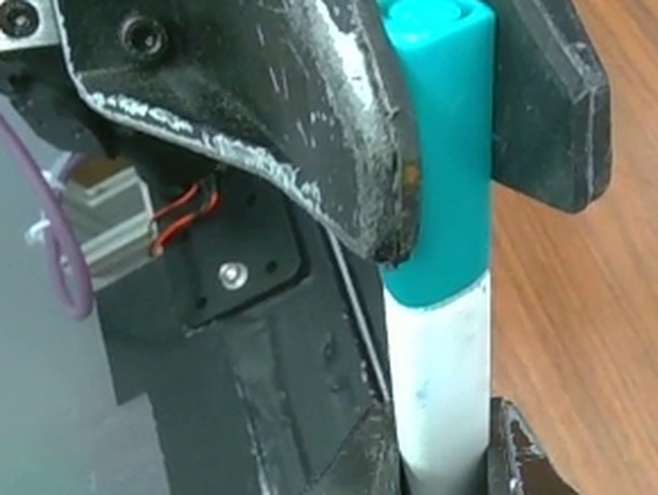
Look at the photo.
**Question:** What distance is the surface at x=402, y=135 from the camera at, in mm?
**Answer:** 76

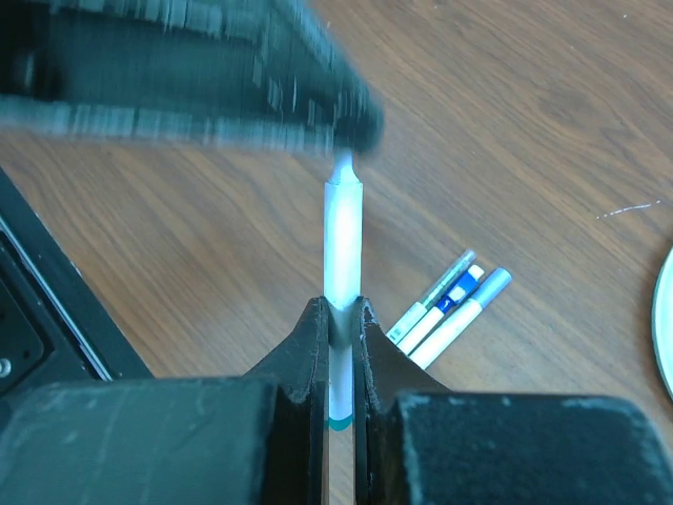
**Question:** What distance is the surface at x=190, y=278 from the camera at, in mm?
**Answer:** 324

